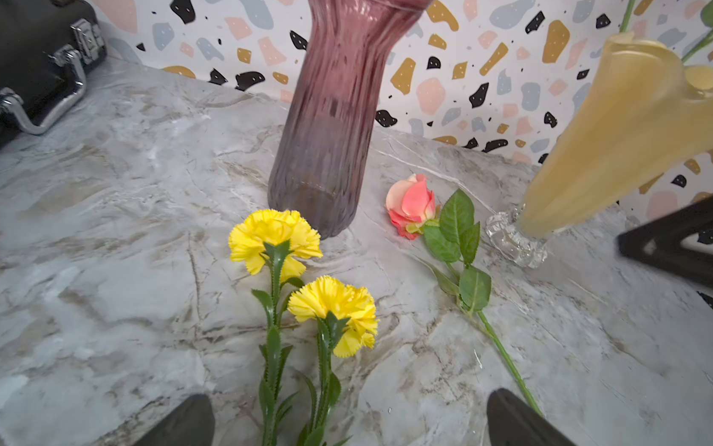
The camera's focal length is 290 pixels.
From the point at (316,66), how far is the point at (391,330)?
1: 43 cm
2: 22 cm

2

How far is the point at (316,66) from where the picture was taken?
1: 23 cm
2: 35 cm

1

Could you tell me how far apart the point at (219,347) and the point at (206,30) really are?
1: 84 cm
2: 43 cm
3: 31 cm
4: 60 cm

2

What margin of depth does the point at (206,30) have over the point at (391,213)?
1: 4 cm
2: 8 cm

2

please estimate depth for the point at (443,226)
1: 65 cm
2: 34 cm
3: 125 cm
4: 238 cm

2

Is the point at (219,347) or is the point at (391,330) the farther one from the camera?
1: the point at (219,347)
2: the point at (391,330)

2

Tell me the distance from the viewpoint to the point at (274,204).
1: 31 cm
2: 55 cm

1

